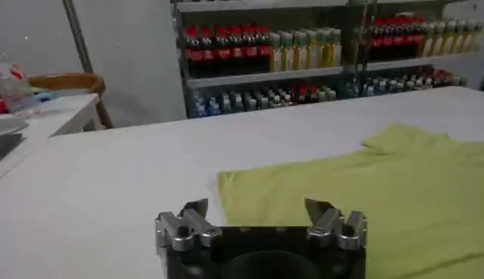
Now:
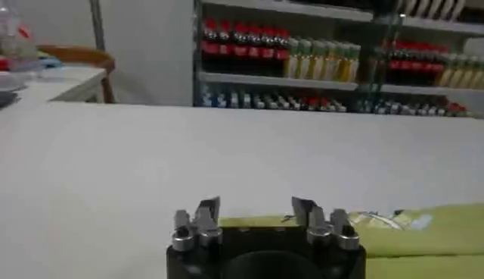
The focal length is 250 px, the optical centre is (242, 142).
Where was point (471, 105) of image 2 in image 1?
[457, 69]
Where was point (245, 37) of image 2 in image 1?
[227, 39]
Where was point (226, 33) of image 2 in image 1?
[208, 38]
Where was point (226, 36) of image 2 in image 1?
[208, 40]
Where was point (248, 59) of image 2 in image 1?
[233, 60]
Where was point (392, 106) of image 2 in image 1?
[380, 83]
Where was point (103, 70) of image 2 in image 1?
[96, 95]
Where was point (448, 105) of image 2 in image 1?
[435, 73]
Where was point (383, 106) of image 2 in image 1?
[372, 84]
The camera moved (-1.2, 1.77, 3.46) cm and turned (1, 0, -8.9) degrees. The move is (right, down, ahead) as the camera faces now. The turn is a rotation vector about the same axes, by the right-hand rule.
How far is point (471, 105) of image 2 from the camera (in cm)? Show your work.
Same point in image 1: (457, 69)
Lens distortion: small
Without the rotation = (457, 69) rotated by (-1, 0, 8.9) degrees = (465, 108)
Disparity in x = 465 - 471 = -6 px, too small to triangulate
Depth: about 202.4 cm
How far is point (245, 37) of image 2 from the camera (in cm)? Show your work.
Same point in image 1: (227, 39)
Lens distortion: small
Without the rotation = (227, 39) rotated by (-1, 0, 8.9) degrees = (243, 43)
Disparity in y = 43 - 37 = 6 px, too small to triangulate
Depth: about 125.4 cm
